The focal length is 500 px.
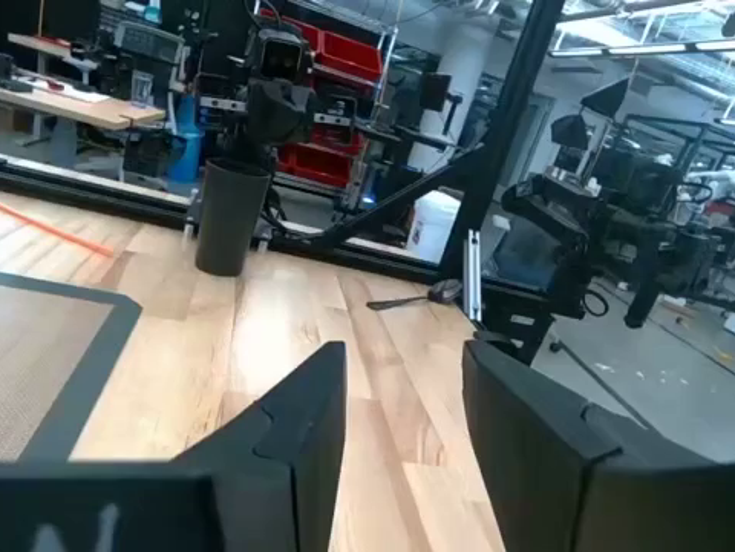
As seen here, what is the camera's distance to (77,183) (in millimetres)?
720

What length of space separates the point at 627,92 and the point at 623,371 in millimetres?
2539

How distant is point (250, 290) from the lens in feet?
1.959

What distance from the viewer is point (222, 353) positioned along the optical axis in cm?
45.2

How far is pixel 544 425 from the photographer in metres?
0.068

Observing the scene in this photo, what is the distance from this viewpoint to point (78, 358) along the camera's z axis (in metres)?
0.382

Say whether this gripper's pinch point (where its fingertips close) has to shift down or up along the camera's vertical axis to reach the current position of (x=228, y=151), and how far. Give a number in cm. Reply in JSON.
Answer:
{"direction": "up", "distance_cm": 16.7}

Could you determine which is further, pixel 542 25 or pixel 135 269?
pixel 542 25

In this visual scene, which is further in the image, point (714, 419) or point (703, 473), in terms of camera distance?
point (714, 419)

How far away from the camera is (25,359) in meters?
0.361

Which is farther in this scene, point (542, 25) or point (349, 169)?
point (349, 169)

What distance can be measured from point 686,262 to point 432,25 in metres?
4.313

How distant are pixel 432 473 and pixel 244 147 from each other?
412mm

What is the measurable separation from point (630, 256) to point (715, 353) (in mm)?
4167

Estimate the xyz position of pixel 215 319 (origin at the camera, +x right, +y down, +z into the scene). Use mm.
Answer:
(-156, 45, 506)

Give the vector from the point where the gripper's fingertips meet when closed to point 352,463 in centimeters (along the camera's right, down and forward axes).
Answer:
(-2.0, 12.0, 25.8)

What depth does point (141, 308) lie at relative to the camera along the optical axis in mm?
480

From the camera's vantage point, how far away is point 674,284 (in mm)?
756

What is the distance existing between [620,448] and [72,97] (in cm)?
222.7

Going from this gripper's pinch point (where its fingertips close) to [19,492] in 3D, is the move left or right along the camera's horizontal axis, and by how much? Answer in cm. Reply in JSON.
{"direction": "left", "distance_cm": 3.4}

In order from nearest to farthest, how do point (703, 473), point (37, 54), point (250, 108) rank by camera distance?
point (703, 473)
point (250, 108)
point (37, 54)

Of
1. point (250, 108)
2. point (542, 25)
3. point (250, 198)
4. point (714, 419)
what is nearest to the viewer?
point (250, 108)

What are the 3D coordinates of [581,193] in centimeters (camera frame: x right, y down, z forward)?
(38.2, -14.6, 89.0)

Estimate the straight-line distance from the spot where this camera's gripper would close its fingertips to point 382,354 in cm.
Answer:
44.3

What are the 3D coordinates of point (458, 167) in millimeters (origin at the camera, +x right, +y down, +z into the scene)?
(142, -169, 780)

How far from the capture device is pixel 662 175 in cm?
84.9

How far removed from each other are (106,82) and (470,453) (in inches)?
98.69
